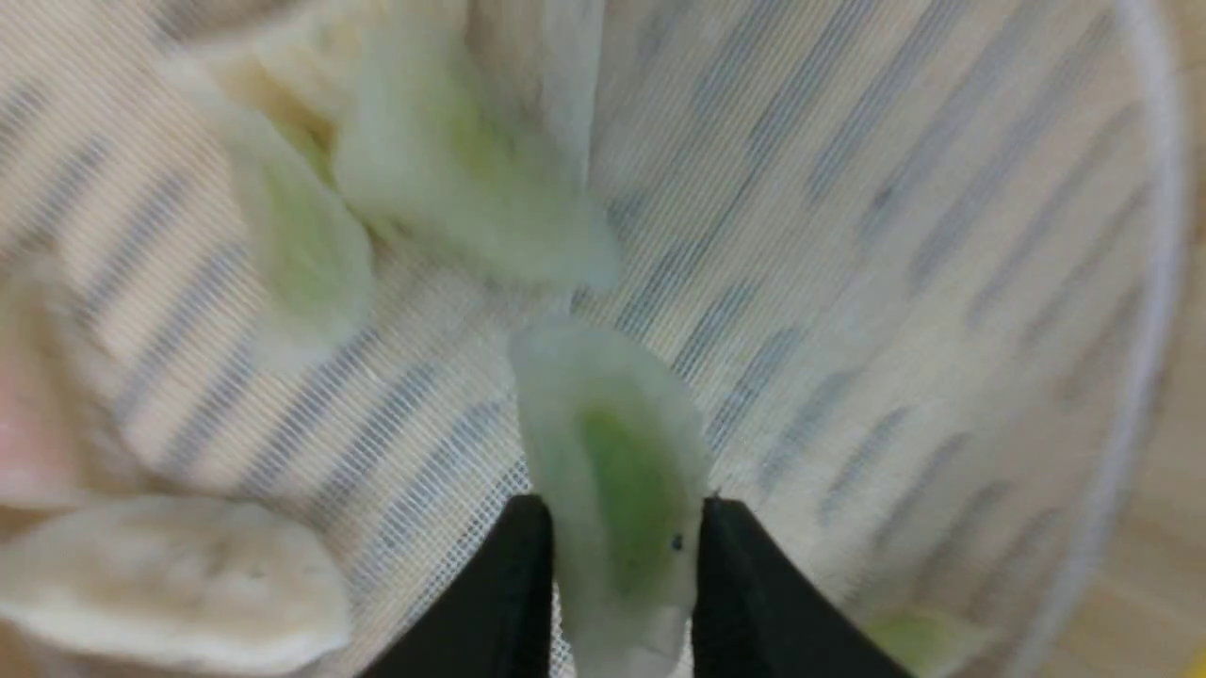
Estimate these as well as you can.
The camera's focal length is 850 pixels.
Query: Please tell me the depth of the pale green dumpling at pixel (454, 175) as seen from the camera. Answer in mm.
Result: 135 mm from the camera.
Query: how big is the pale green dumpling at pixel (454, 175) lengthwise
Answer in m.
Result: Roughly 0.044 m.
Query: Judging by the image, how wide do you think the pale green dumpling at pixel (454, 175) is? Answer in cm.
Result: About 2.7 cm, judging by the image.
